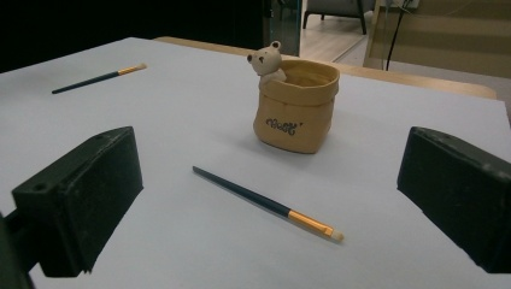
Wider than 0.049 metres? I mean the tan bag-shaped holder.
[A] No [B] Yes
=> B
